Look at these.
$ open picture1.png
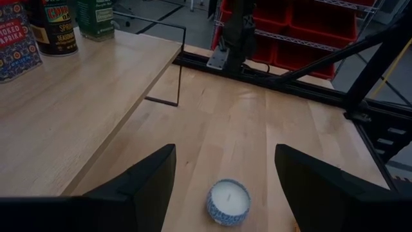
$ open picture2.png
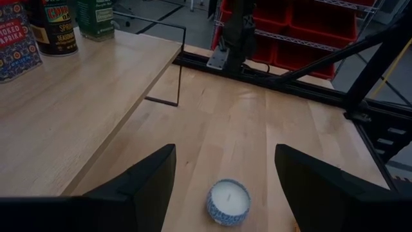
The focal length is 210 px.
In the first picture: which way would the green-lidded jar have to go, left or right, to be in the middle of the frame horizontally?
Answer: right
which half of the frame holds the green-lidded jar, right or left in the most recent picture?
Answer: left
